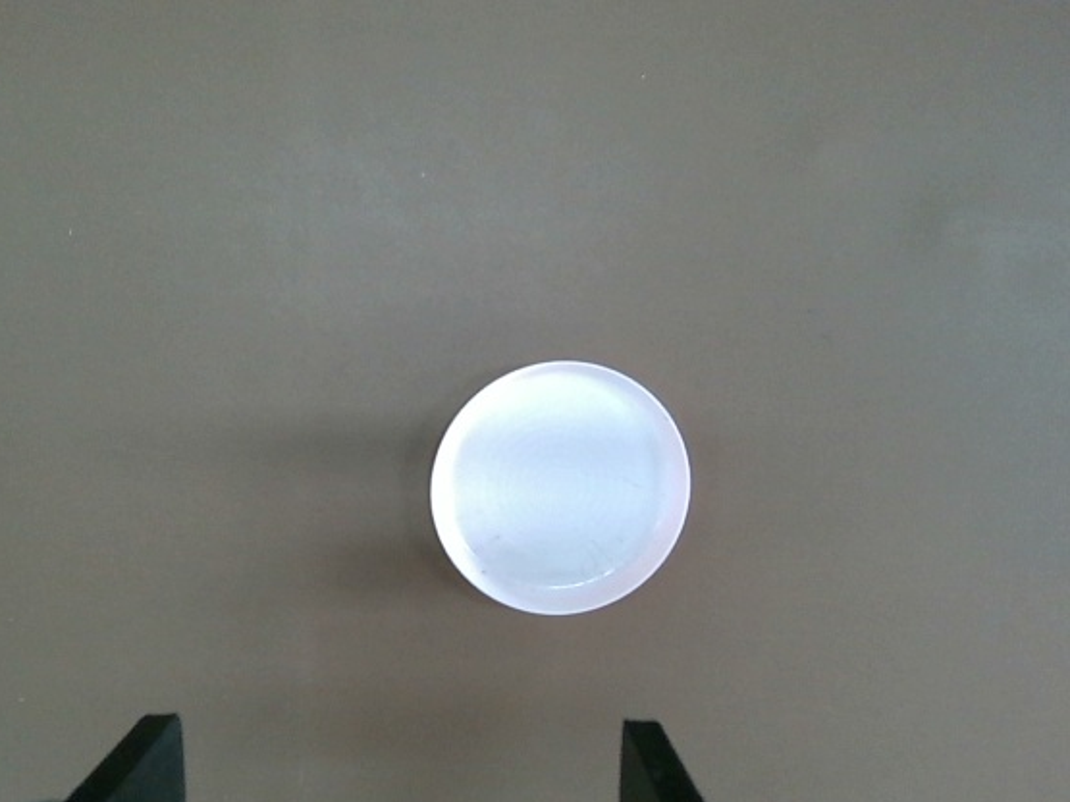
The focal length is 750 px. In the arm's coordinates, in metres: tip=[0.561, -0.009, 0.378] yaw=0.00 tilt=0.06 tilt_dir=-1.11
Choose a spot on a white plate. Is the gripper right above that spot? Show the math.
White plate: pixel (561, 463)
Where the gripper would land: (423, 459)
Offset right in the image: about 0.098 m
Offset up in the image: about -0.003 m
Image right, in the arm's axes = (cos(yaw), sin(yaw)) = (cos(0.00), sin(0.00)) = (1.000, 0.000)
Image up, in the arm's axes = (-sin(yaw), cos(yaw)) = (0.000, 1.000)
Move = offset right * image right + offset up * image up = 0.098 * (1.000, 0.000) + (-0.003) * (0.000, 1.000) = (0.098, -0.003) m
Goal = tip + move = (0.561, -0.009) + (0.098, -0.003) = (0.659, -0.012) m
Distance to move = sqrt(0.098^2 + (-0.003)^2) = 0.098 m
Lined up (within 0.02 m)? 0.098 >= 0.02, so no
